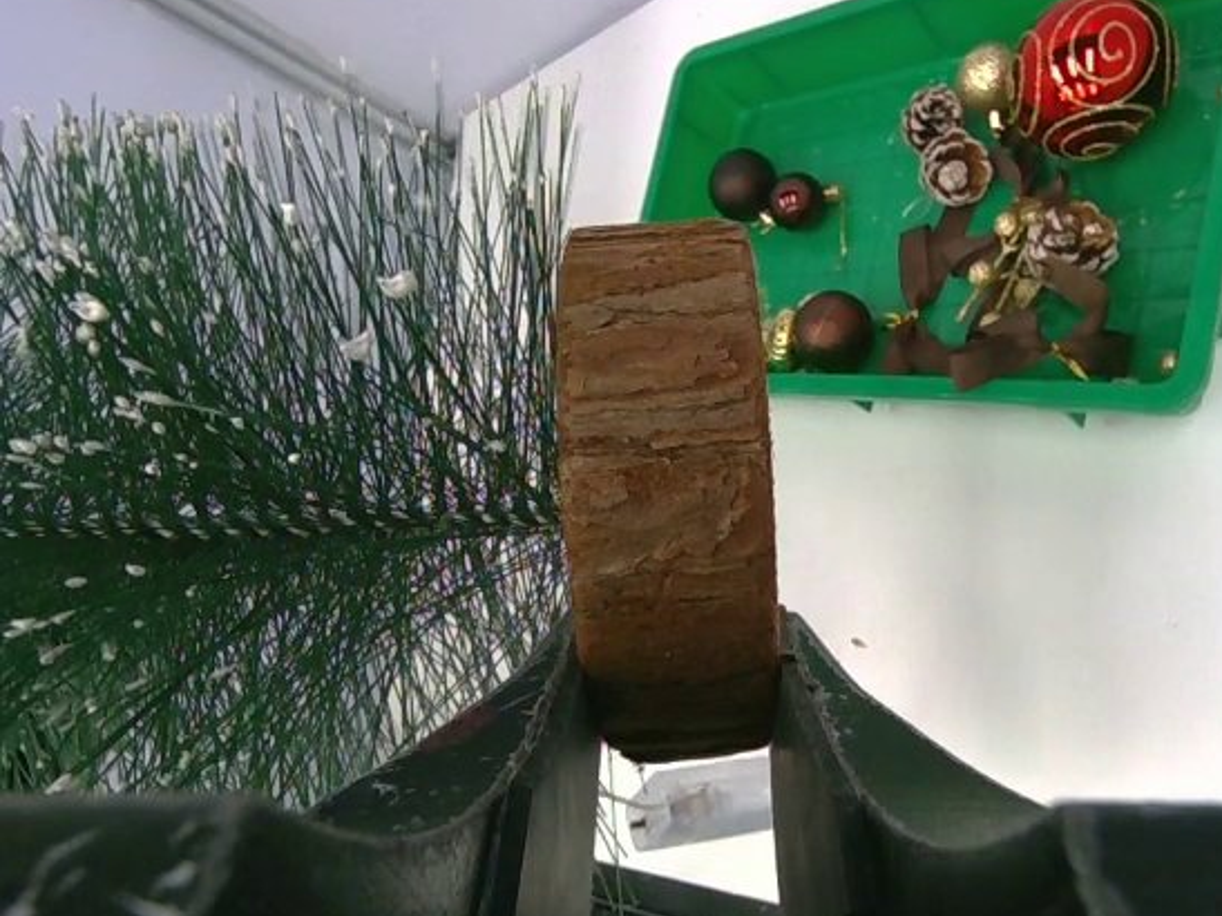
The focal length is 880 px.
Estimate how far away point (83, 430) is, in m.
0.153
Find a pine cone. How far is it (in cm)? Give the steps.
Location: (934, 110)
Endpoints: (904, 132), (956, 98)
Size in pixels = sqrt((956 - 904)**2 + (132 - 98)**2) = 62 px
Actual size ~ 3.3 cm
Depth = focal length * actual size / size in pixels = 880 * 3.3 / 62 = 46.8 cm
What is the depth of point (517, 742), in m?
0.087
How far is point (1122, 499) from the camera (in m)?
0.423
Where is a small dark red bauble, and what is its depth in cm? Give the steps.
Location: (742, 177)
Endpoints: (710, 172), (766, 194)
Size in pixels = sqrt((766 - 710)**2 + (194 - 172)**2) = 60 px
Actual size ~ 4.2 cm
Depth = focal length * actual size / size in pixels = 880 * 4.2 / 60 = 61.6 cm
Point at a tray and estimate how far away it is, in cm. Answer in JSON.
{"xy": [812, 90], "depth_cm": 59.8}
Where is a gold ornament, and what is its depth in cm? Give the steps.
Location: (986, 77)
Endpoints: (985, 45), (985, 110)
Size in pixels = 110 - 45 = 65 px
Actual size ~ 3.5 cm
Depth = focal length * actual size / size in pixels = 880 * 3.5 / 65 = 47.4 cm
